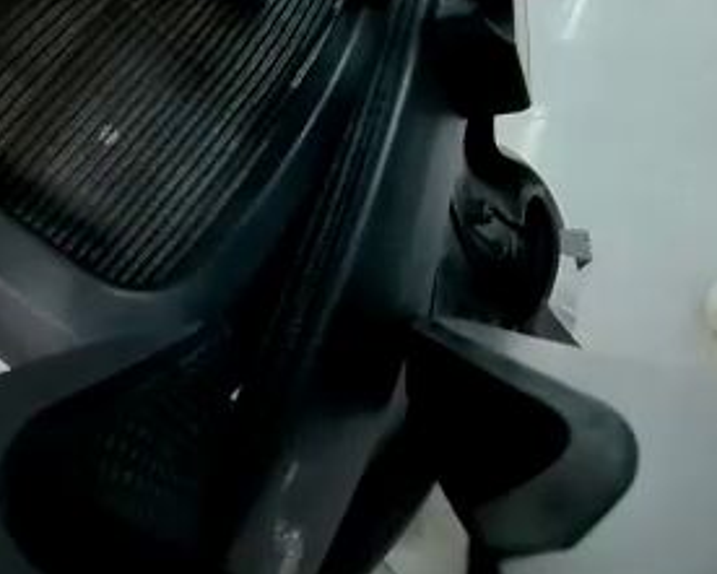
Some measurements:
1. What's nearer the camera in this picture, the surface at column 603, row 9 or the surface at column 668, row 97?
The surface at column 668, row 97
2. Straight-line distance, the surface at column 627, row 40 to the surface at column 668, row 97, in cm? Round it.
27 cm
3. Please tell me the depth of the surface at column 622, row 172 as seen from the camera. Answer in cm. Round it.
98 cm
